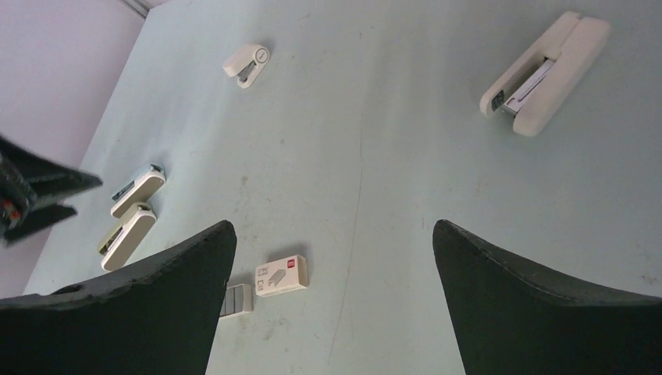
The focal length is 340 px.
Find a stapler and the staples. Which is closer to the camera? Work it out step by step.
Stapler: at (544, 71), depth ≈ 27.0 cm
Staples: at (236, 299), depth ≈ 36.0 cm
Depths: 27.0 < 36.0
Closer to the camera: stapler
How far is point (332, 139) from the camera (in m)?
0.385
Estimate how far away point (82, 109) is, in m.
0.739
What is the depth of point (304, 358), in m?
0.313
